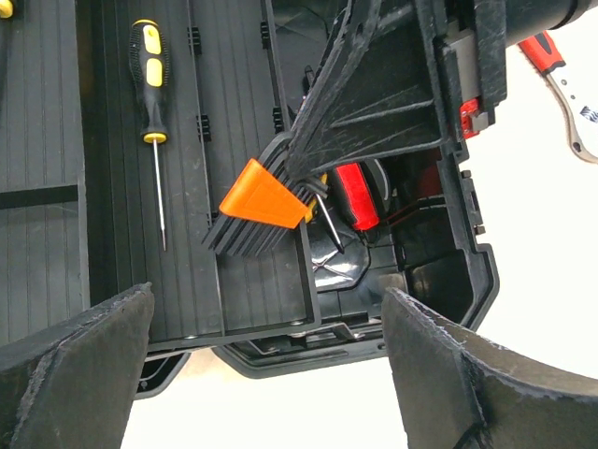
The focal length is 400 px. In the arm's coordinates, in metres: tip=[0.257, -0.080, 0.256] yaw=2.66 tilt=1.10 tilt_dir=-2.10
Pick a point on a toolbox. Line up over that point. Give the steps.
Toolbox: pixel (20, 247)
Where the gripper would land: (259, 310)
Gap right in the picture ≈ -0.128 m
Gap up in the picture ≈ 0.028 m
Picture right, in the arm's axes = (cos(yaw), sin(yaw)) = (cos(2.66), sin(2.66)) = (-0.886, 0.463)
Picture up, in the arm's axes = (-sin(yaw), cos(yaw)) = (-0.463, -0.886)
Move = gap right · picture right + gap up · picture up = -0.128 · (-0.886, 0.463) + 0.028 · (-0.463, -0.886) = (0.100, -0.084) m
Target = tip + move = (0.257, -0.080) + (0.100, -0.084) = (0.357, -0.164) m
Distance to move = √(0.100² + (-0.084)²) = 0.131 m
Lined up already (within 0.02 m)? 0.131 ≥ 0.02, so no
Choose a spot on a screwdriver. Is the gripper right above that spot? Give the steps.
Screwdriver: pixel (149, 60)
Where the gripper would land: (259, 310)
Gap right in the picture ≈ -0.077 m
Gap up in the picture ≈ 0.160 m
Picture right, in the arm's axes = (cos(yaw), sin(yaw)) = (cos(2.66), sin(2.66)) = (-0.886, 0.463)
Picture up, in the arm's axes = (-sin(yaw), cos(yaw)) = (-0.463, -0.886)
Move = gap right · picture right + gap up · picture up = -0.077 · (-0.886, 0.463) + 0.160 · (-0.463, -0.886) = (-0.006, -0.177) m
Target = tip + move = (0.257, -0.080) + (-0.006, -0.177) = (0.251, -0.257) m
Distance to move = √((-0.006)² + (-0.177)²) = 0.177 m
Lined up (within 0.02 m)? 0.177 ≥ 0.02, so no
